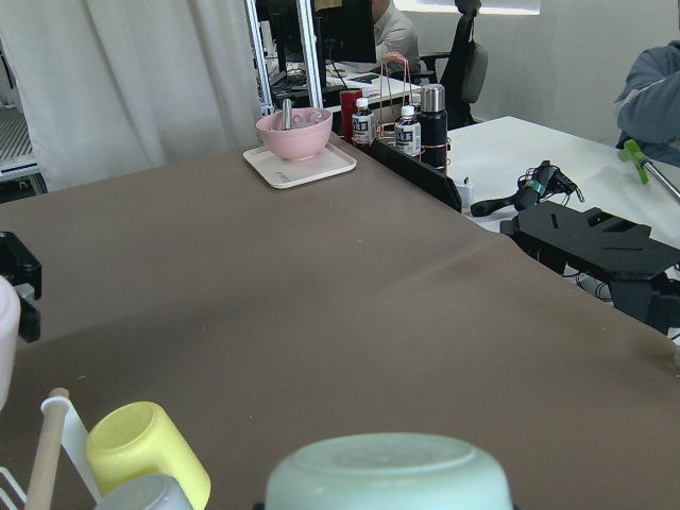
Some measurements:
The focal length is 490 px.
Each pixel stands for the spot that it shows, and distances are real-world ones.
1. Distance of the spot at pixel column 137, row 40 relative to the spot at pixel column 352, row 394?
1.64 meters
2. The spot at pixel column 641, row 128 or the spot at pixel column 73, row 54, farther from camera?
the spot at pixel column 73, row 54
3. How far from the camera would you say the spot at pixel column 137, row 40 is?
1.72 meters
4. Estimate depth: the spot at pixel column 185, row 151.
1.94 meters
